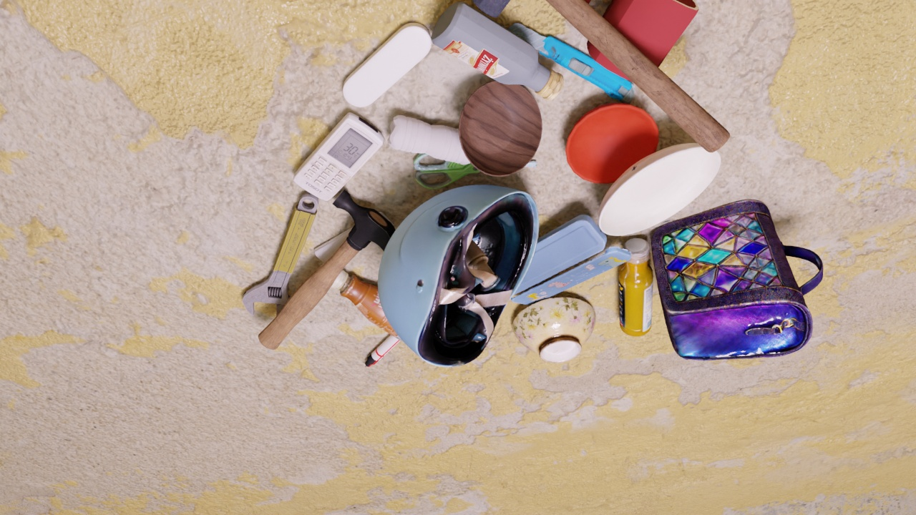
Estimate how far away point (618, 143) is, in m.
0.858
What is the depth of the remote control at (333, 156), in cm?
88.4
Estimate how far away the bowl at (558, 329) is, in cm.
111.2
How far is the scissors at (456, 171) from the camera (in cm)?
91.3
